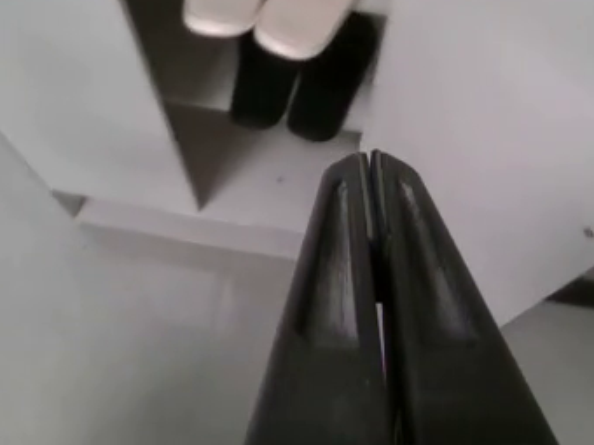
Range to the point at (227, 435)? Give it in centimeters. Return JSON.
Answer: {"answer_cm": 94.3}
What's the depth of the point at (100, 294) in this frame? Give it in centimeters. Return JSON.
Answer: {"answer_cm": 103.6}
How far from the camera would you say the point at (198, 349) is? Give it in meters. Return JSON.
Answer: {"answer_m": 0.997}
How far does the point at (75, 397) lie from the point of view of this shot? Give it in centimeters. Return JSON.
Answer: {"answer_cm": 98.0}
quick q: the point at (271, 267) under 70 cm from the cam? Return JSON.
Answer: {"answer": false}
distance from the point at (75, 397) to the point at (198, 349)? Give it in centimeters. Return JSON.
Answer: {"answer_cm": 21.0}
